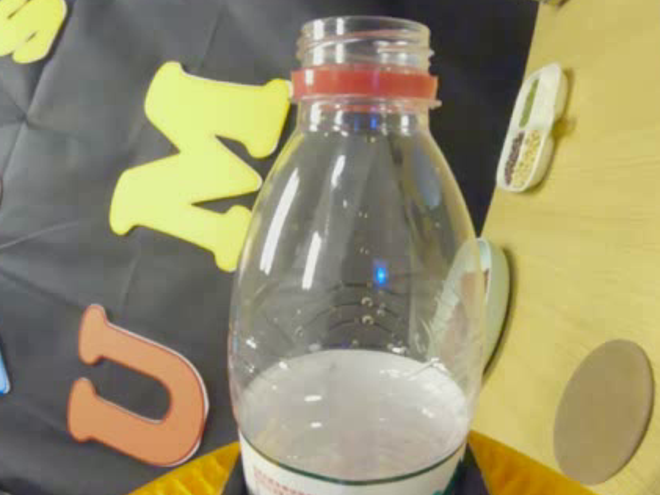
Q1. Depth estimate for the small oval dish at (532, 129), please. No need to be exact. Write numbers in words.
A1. fifty-one centimetres

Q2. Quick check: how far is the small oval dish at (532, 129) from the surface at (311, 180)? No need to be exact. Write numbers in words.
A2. forty-nine centimetres

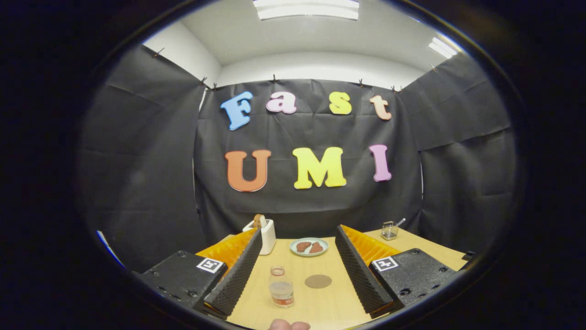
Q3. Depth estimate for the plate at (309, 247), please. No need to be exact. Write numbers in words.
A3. sixty-five centimetres

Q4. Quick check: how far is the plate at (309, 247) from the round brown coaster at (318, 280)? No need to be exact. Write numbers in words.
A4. twenty-six centimetres

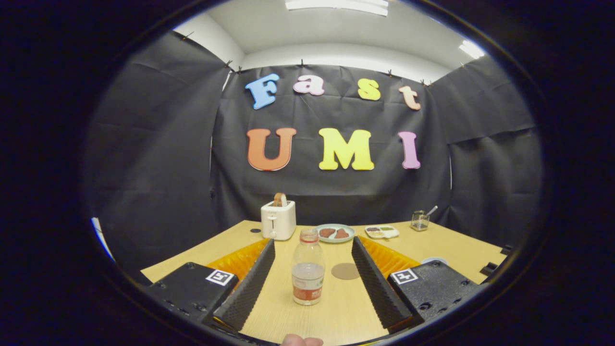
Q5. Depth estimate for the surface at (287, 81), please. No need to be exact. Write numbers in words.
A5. one hundred one centimetres

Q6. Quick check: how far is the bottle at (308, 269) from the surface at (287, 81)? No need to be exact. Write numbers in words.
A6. one hundred thirty-four centimetres

